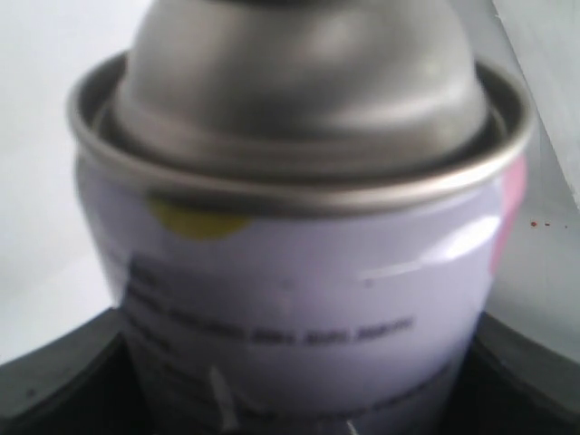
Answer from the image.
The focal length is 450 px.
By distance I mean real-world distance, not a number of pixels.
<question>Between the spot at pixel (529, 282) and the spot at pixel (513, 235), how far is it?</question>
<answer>100mm</answer>
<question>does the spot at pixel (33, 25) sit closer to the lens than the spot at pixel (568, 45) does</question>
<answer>Yes</answer>
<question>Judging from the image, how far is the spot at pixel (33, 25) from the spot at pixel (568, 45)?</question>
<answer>659mm</answer>
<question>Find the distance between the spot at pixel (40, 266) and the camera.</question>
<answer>183mm</answer>
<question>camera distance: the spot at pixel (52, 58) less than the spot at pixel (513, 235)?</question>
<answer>Yes</answer>
